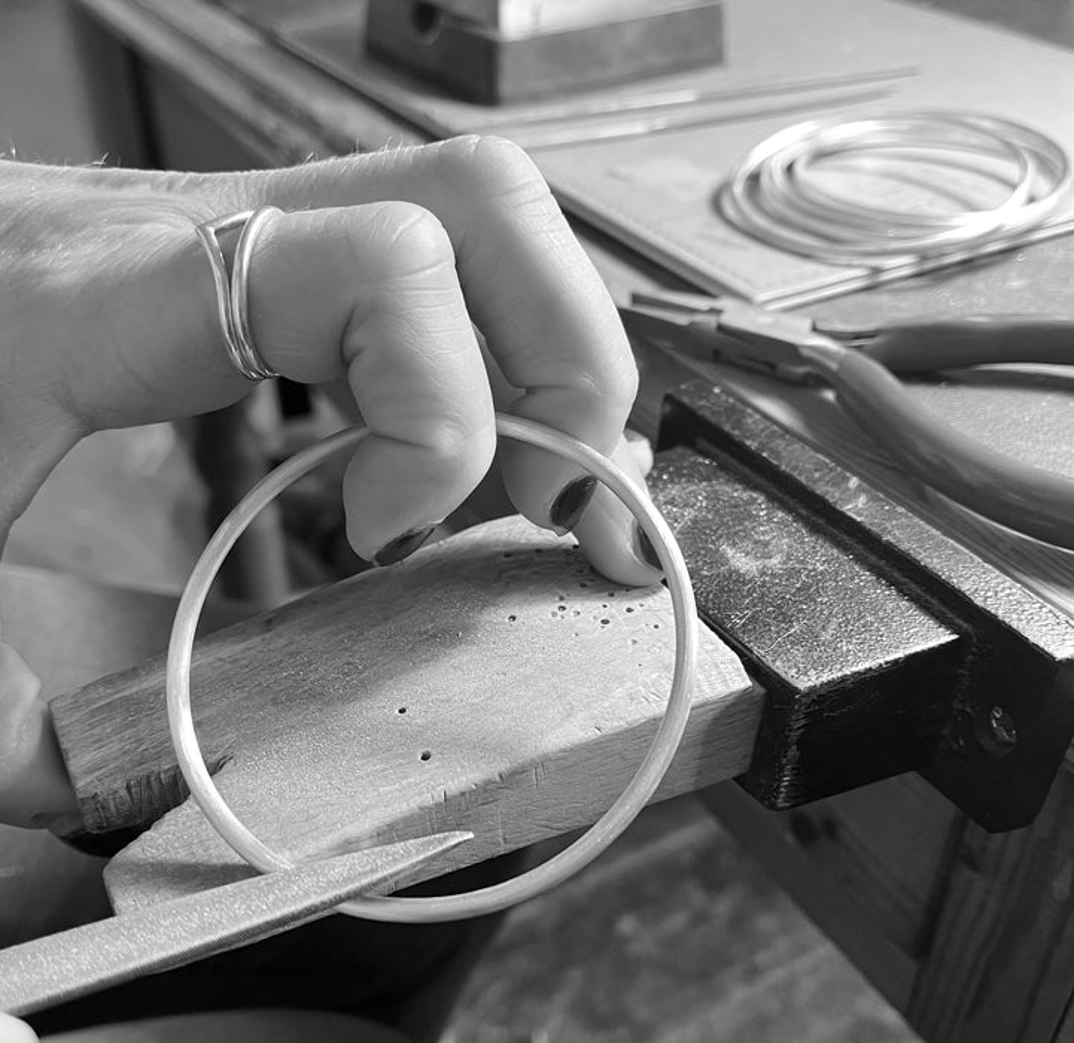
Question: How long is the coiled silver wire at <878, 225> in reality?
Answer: 7.5 centimeters

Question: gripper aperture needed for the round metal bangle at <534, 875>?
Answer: 6.8 centimeters

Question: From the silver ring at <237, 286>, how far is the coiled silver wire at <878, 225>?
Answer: 16.8 centimeters

